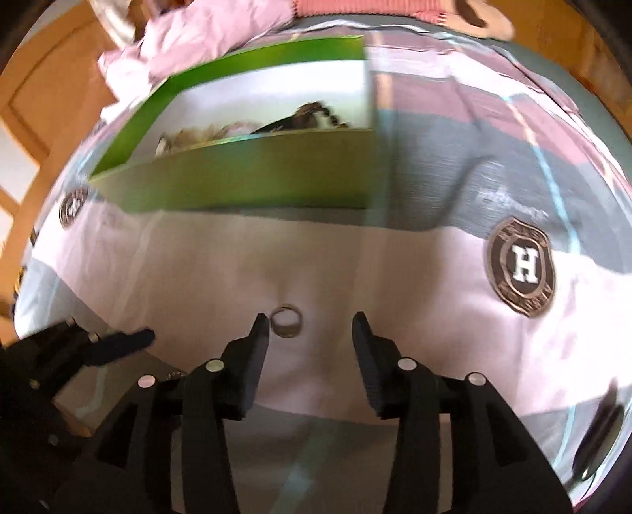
| measured depth of the bed seen at (395,277) | 6 inches |
| 3D dist the bed seen at (395,277) to the surface at (219,167) | 5 inches |
| the green box seen at (245,178) z-depth | 6 inches |
| camera-nearest of the surface at (219,167) and the surface at (407,86) | the surface at (219,167) |
| the surface at (146,189) distance from viewpoint | 7 inches |
